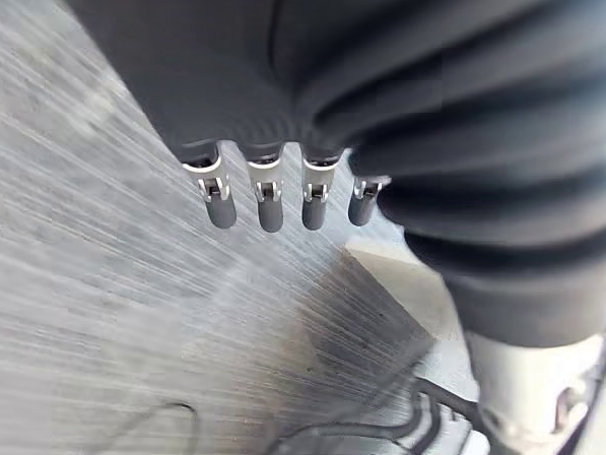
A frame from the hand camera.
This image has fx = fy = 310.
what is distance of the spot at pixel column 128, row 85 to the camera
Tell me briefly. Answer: The spot at pixel column 128, row 85 sits about 7.4 cm away.
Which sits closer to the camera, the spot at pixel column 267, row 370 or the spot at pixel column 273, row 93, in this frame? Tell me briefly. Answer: The spot at pixel column 273, row 93 sits closer.
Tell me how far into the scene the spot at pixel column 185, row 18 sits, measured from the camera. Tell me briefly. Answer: I'd estimate 5.6 cm.
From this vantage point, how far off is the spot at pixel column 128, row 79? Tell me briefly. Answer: Estimated at 7.3 cm.
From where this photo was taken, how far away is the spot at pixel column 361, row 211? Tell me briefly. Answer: Roughly 17.6 cm.
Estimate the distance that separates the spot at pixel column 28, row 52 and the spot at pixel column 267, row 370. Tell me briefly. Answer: ~88.2 cm
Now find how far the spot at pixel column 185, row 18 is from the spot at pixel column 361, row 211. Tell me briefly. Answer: That's roughly 13.5 cm.
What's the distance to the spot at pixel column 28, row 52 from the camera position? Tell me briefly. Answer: It's 49.1 cm away.
